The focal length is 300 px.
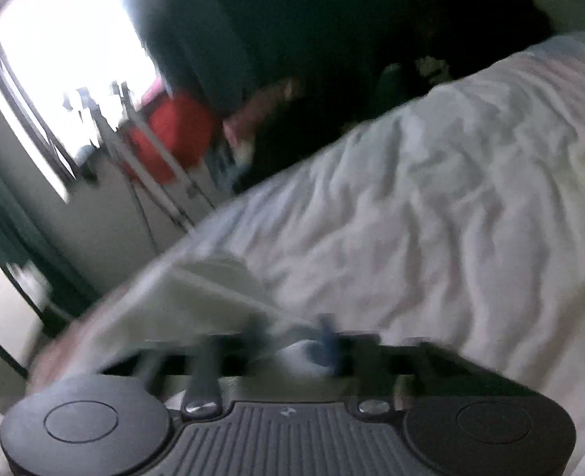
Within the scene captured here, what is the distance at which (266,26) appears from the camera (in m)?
1.04

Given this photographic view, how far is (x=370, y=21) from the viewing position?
1120 millimetres

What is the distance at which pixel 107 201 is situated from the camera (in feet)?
4.12

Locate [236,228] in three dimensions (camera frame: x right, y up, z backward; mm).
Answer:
(-63, 10, -329)

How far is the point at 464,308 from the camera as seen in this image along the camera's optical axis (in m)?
0.15

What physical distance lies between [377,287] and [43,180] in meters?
1.68

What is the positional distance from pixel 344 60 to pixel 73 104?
1128 millimetres

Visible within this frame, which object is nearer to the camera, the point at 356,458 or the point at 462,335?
the point at 356,458

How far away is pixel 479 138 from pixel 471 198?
97 mm

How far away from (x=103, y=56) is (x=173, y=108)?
0.70 metres

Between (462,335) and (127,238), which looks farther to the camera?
(127,238)

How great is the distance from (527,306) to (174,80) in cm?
130.9

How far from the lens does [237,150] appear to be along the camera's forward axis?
3.473ft

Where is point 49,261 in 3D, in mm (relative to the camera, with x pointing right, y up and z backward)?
(-1330, -112, -1206)

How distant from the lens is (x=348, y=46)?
115.5cm

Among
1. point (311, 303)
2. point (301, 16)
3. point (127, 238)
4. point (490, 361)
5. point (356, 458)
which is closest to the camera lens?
point (356, 458)

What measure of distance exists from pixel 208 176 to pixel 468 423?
116.4 cm

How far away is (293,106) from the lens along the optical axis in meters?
0.81

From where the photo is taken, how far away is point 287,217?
0.30 meters

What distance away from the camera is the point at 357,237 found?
23.4cm

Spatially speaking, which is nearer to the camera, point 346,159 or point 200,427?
point 200,427

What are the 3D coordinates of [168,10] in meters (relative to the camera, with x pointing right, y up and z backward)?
(-0.524, 0.970, -0.891)

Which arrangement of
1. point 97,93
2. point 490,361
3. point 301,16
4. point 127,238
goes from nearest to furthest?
point 490,361 < point 97,93 < point 301,16 < point 127,238
